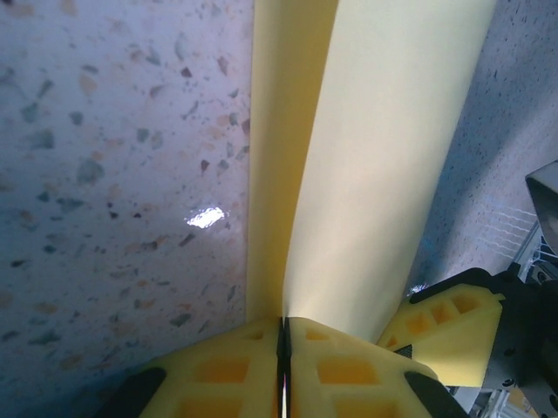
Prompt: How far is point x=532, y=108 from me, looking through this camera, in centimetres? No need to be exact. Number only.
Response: 24

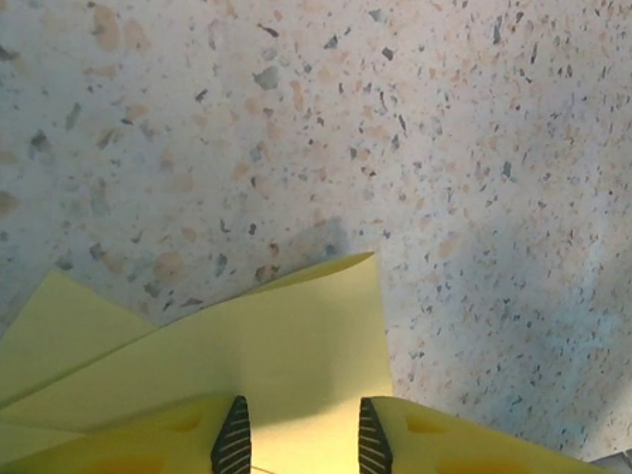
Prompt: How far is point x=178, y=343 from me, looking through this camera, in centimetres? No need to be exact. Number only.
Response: 9

